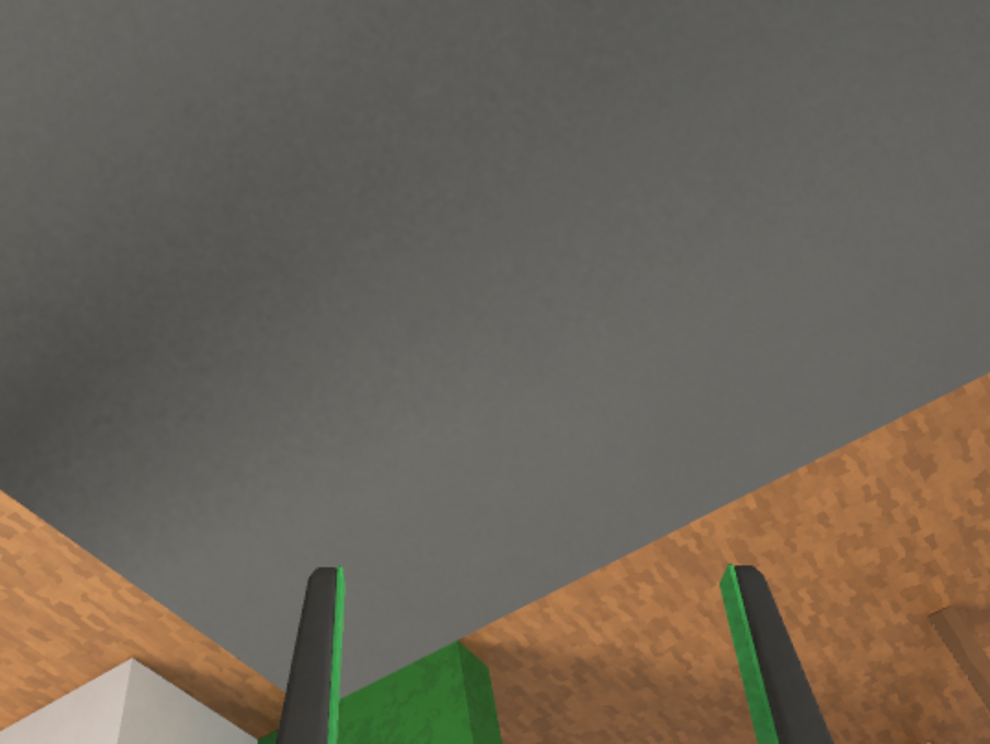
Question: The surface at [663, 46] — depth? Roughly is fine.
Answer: 9 inches

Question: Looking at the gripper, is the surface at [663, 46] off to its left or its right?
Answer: Right

